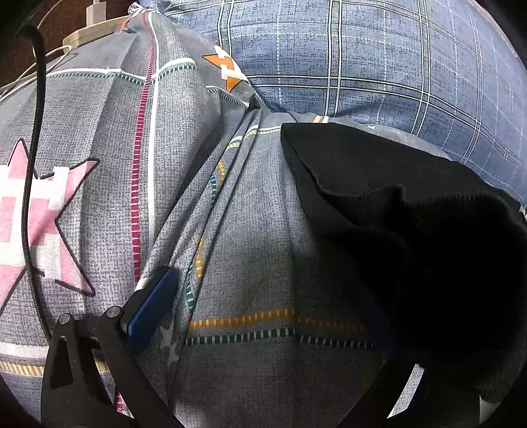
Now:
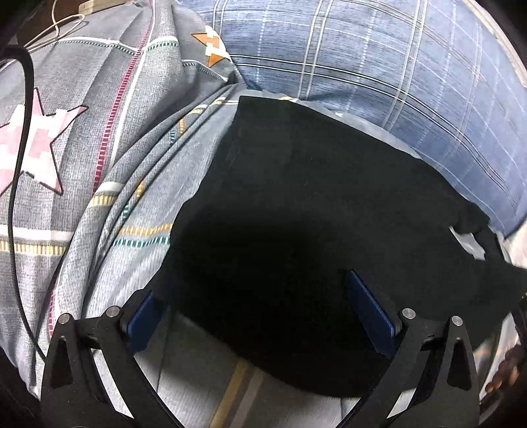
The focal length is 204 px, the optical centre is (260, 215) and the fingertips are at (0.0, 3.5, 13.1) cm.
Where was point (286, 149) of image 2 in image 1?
[361, 183]
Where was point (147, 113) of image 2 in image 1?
[182, 161]
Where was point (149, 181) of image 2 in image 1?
[208, 252]
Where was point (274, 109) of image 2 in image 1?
[325, 136]
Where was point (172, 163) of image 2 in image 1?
[230, 221]
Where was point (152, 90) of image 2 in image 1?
[181, 128]
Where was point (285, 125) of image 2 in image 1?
[344, 155]
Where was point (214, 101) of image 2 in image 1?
[248, 131]
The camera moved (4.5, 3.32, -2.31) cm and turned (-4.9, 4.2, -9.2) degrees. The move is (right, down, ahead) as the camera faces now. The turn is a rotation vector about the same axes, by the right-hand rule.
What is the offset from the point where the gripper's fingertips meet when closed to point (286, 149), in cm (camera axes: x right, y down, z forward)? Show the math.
Same point in image 1: (361, 183)
Lens distortion: too large to triangulate
Estimated depth ≈ 17.0 cm
Right of the camera ≈ 2.2 cm
Down from the camera ≈ -5.7 cm
From the fingertips = (right, down, depth) - fingertips = (2.2, -5.7, 17.0) - (0.0, 3.5, 13.1) = (2.2, -9.2, 3.9) cm
Would the fingertips close on that exact spot? no
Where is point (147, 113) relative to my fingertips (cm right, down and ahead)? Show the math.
Same point in image 1: (182, 161)
Lens distortion: too large to triangulate
Estimated depth ≈ 13.9 cm
Right of the camera ≈ -9.8 cm
Down from the camera ≈ -8.7 cm
From the fingertips = (right, down, depth) - fingertips = (-9.8, -8.7, 13.9) - (0.0, 3.5, 13.1) = (-9.8, -12.2, 0.8) cm
Would the fingertips close on that exact spot? no
